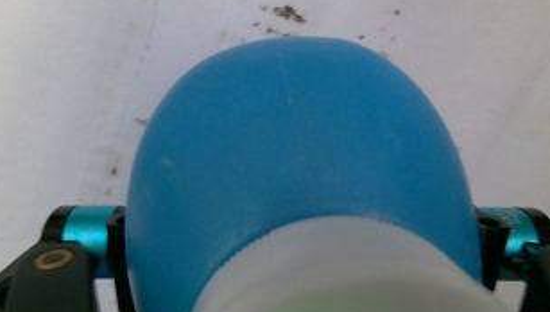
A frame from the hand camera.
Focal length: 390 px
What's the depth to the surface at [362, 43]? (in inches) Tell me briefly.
The distance from the camera to the surface at [362, 43] is 8.3 in.

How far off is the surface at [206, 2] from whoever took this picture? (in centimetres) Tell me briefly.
From the lens, the surface at [206, 2] is about 19.8 cm away.

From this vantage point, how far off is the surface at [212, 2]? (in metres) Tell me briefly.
Seen from the camera, the surface at [212, 2] lies at a depth of 0.199 m.

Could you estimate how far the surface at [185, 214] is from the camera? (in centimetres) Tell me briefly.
Relative to the camera, the surface at [185, 214] sits at a depth of 8.1 cm.

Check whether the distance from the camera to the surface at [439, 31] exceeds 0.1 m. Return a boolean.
true

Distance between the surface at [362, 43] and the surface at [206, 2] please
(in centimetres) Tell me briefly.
The surface at [362, 43] and the surface at [206, 2] sit about 8.3 cm from each other.

